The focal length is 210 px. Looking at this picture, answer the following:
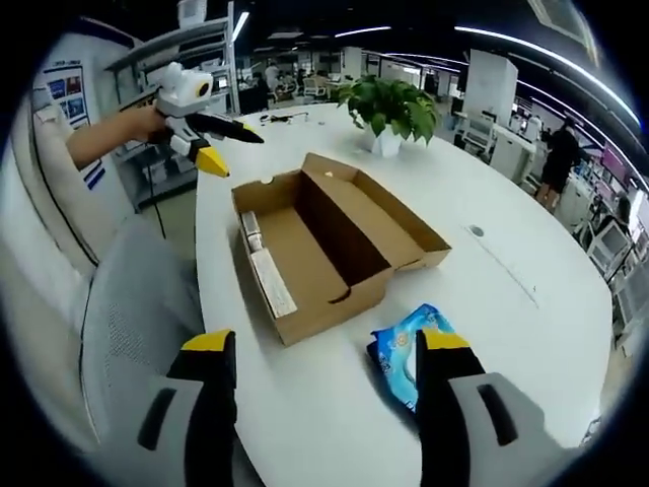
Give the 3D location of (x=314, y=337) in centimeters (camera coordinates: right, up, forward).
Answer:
(-1.4, -13.4, 27.2)

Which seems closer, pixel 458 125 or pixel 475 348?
pixel 475 348

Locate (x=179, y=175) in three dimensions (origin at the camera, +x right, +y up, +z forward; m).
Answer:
(-1.743, 0.780, 2.054)

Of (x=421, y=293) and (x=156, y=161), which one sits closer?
(x=421, y=293)

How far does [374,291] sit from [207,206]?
46.3cm

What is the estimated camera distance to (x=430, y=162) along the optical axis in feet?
2.290

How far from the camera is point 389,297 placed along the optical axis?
0.315m

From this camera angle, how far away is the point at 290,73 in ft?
15.383

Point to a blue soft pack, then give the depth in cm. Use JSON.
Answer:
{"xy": [404, 350], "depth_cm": 21.9}

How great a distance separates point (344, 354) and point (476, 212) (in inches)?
20.01

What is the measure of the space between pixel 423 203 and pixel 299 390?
0.489m

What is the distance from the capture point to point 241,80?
14.440 ft

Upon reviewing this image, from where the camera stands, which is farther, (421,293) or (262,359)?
(421,293)

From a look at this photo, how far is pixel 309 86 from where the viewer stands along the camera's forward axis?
4684mm

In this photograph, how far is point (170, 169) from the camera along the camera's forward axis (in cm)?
202.2

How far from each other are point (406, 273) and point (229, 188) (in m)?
0.505

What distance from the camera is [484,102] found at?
308.4cm

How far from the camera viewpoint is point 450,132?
3.495 meters
